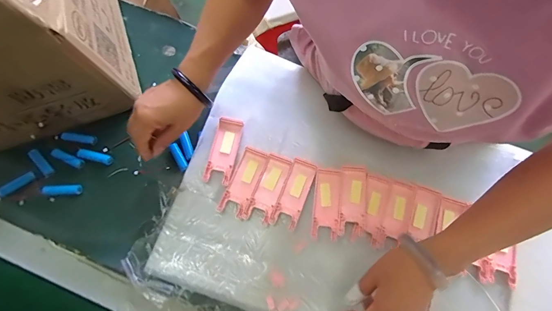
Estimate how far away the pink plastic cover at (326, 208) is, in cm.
46.0
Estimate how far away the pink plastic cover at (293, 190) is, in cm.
45.9
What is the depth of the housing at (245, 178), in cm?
46.3
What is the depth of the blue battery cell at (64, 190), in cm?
45.3
